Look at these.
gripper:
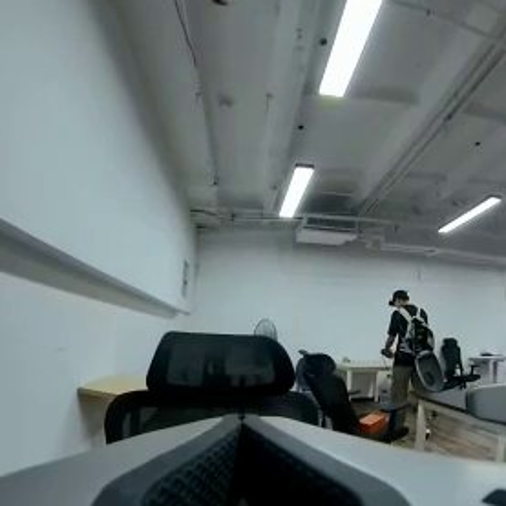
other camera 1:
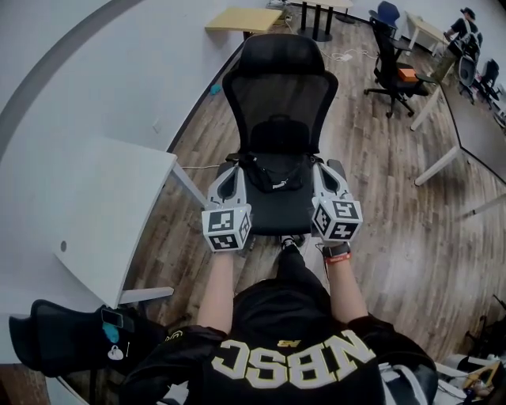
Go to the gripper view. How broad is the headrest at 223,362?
16.8 centimetres
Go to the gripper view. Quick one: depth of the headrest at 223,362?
65.6 centimetres
